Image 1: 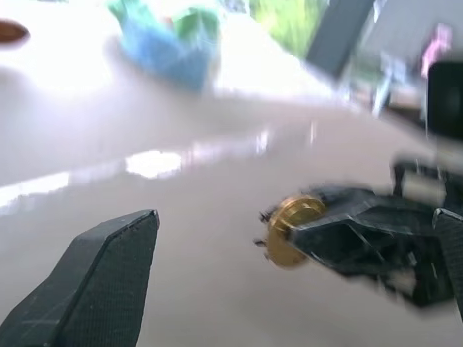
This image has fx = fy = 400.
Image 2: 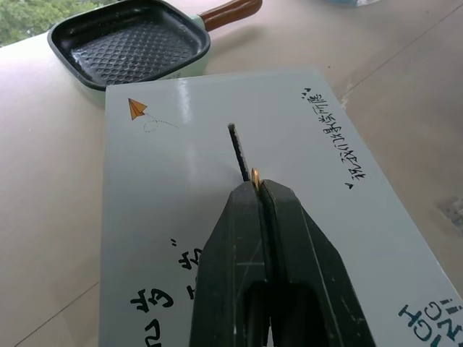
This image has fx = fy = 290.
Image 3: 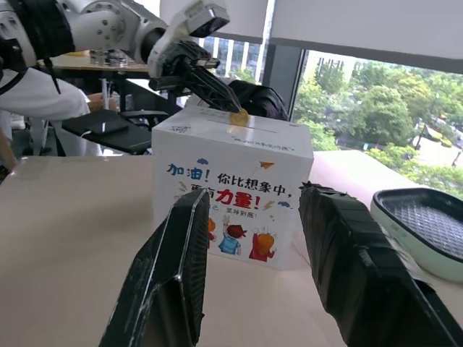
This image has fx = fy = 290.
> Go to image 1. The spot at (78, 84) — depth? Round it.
40 centimeters
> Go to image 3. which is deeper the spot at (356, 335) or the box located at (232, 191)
the box located at (232, 191)
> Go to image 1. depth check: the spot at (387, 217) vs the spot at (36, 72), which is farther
the spot at (36, 72)
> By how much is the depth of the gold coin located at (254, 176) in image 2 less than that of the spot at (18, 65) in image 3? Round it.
18 centimeters
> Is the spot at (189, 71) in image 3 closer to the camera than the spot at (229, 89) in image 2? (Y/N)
N
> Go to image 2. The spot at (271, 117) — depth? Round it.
14 centimeters
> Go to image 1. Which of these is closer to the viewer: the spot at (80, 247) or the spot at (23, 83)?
the spot at (80, 247)
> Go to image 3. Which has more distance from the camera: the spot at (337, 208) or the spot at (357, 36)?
the spot at (357, 36)
